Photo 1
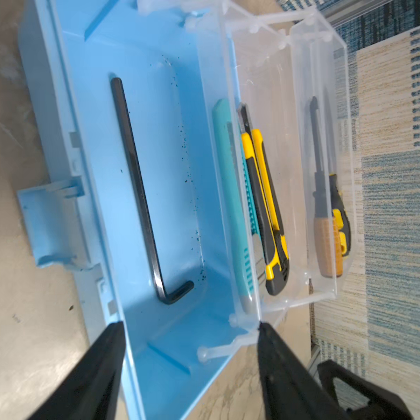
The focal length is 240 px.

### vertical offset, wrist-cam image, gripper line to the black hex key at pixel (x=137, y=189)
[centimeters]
0.3 cm up

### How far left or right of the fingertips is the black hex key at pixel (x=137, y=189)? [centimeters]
4.5 cm left

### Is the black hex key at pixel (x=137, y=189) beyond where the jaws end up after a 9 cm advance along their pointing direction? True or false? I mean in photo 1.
True

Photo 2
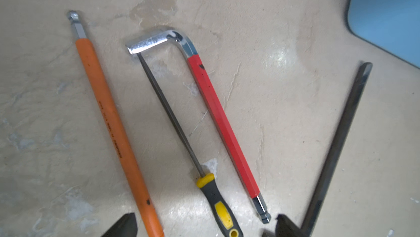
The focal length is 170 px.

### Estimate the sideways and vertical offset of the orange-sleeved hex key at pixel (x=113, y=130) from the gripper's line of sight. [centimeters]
6.8 cm left / 2.8 cm up

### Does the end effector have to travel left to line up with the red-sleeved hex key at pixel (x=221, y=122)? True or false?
False

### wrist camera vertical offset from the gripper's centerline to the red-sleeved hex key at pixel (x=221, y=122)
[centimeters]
2.6 cm up

